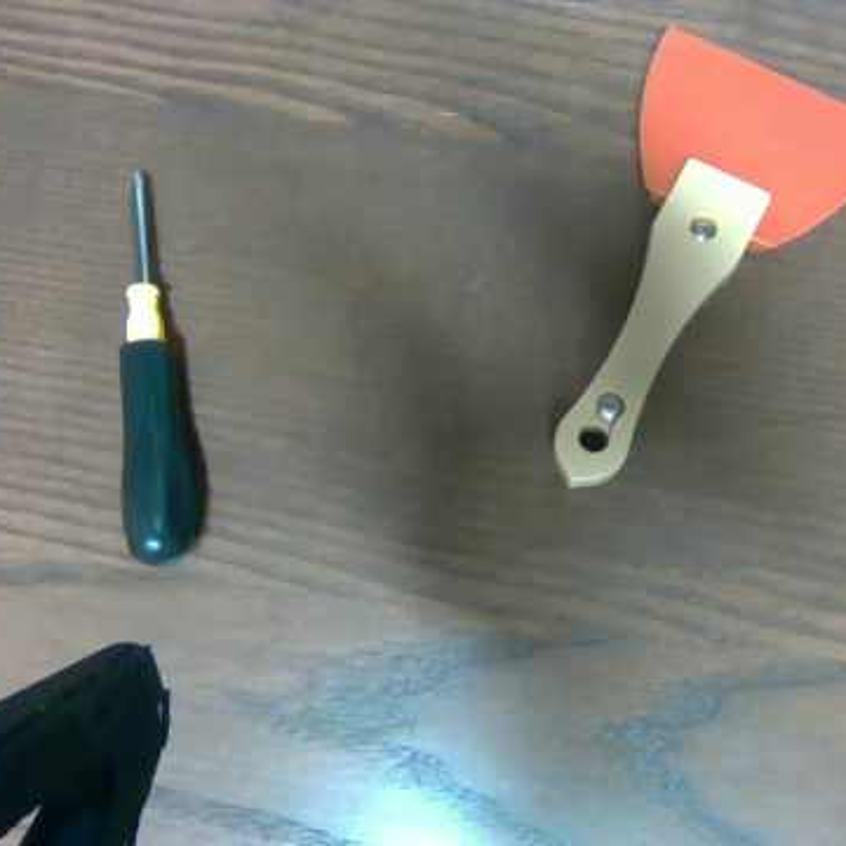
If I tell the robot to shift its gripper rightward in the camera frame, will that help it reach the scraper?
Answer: yes
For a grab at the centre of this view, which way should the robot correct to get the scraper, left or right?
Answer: right
